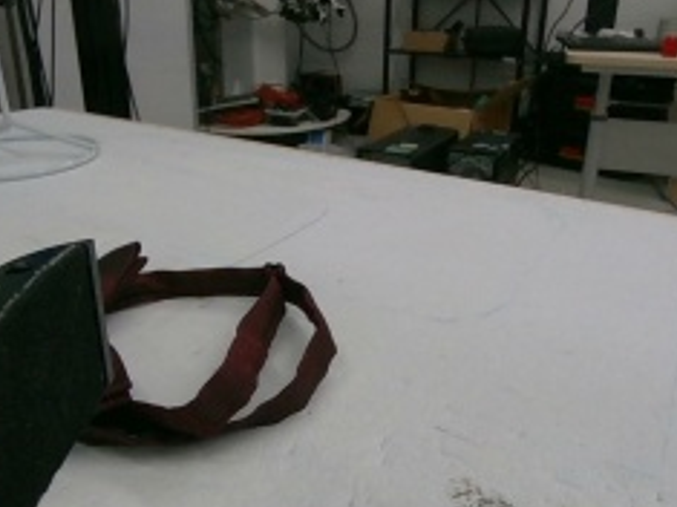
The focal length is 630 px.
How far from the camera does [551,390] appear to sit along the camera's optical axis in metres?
0.23

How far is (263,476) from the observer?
0.18 m

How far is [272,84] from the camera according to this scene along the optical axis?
10.482ft

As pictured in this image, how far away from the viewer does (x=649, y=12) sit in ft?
8.95

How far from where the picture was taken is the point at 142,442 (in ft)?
0.64

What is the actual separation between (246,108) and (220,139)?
2.69m

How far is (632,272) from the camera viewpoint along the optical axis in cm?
31.7

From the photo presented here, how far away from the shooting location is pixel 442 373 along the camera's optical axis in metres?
0.23

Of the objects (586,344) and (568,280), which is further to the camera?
(568,280)

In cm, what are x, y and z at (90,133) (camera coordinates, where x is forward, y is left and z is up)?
(58.7, 23.4, 11.3)

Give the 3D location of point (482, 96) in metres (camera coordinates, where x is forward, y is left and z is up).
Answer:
(2.770, -0.640, 0.700)

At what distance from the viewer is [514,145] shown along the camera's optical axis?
190.0 centimetres

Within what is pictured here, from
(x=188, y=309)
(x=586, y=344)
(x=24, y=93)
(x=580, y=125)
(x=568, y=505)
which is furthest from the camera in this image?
(x=580, y=125)

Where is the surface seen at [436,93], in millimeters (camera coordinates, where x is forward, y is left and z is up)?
(2965, -465, 763)

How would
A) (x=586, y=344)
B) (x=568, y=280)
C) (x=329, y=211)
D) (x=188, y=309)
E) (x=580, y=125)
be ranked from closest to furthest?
(x=586, y=344)
(x=188, y=309)
(x=568, y=280)
(x=329, y=211)
(x=580, y=125)

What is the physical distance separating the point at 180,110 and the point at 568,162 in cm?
168.2

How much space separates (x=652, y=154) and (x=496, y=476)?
5.821 ft

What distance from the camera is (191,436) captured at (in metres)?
0.20

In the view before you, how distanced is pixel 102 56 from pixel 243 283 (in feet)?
4.03

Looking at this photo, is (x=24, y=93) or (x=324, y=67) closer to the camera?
(x=24, y=93)

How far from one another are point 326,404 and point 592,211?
0.26m

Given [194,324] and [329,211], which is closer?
[194,324]

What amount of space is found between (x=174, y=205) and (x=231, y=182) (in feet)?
0.20
